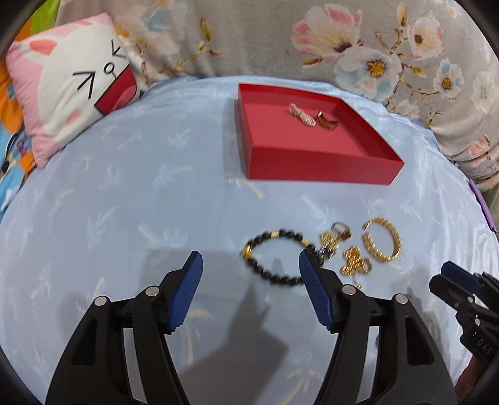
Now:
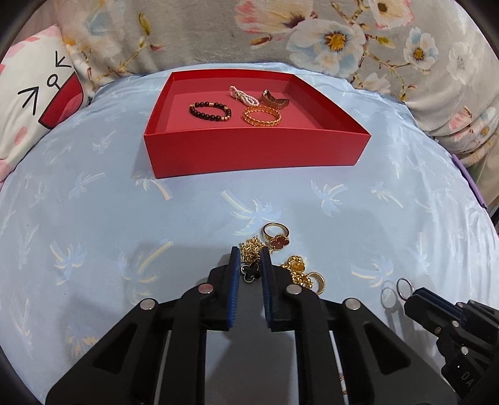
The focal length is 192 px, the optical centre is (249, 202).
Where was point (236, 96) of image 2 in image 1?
[295, 113]
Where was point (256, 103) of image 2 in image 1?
[313, 123]
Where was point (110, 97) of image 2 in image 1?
[173, 95]
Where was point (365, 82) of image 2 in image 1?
[398, 107]
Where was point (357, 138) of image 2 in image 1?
[393, 165]
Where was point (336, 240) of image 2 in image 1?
[378, 240]
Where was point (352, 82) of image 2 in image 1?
[387, 105]
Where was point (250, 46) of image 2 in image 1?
[302, 65]
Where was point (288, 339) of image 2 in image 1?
hidden
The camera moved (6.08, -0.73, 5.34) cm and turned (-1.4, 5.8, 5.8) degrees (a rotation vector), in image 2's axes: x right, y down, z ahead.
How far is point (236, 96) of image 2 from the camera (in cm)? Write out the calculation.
Same point in image 1: (295, 113)
Lens distortion: too large to triangulate
Estimated depth: about 30.0 cm
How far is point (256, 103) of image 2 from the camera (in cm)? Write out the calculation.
Same point in image 1: (313, 123)
Lens distortion: too large to triangulate
Estimated depth: about 29.1 cm
